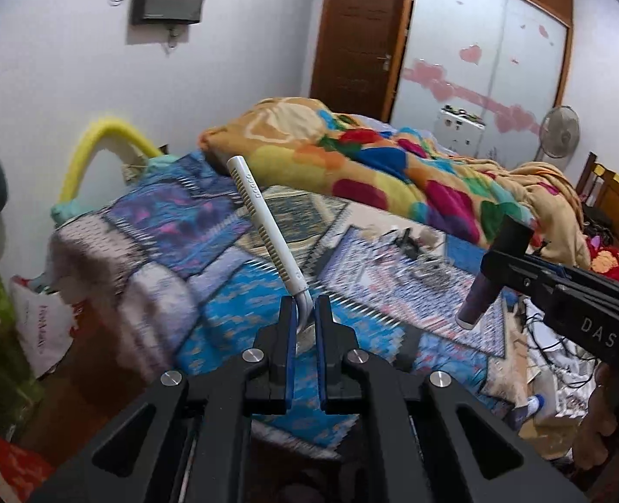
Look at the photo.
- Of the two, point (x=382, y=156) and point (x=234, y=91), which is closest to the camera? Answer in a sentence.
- It looks like point (x=382, y=156) is nearer.
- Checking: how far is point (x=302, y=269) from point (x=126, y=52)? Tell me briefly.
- roughly 46.5 inches
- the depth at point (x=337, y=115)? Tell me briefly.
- 44.1 inches.
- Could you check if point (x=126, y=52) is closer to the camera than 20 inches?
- No
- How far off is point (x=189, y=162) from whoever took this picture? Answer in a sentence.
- I'd estimate 25.1 inches.
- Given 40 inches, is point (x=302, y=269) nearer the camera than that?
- Yes
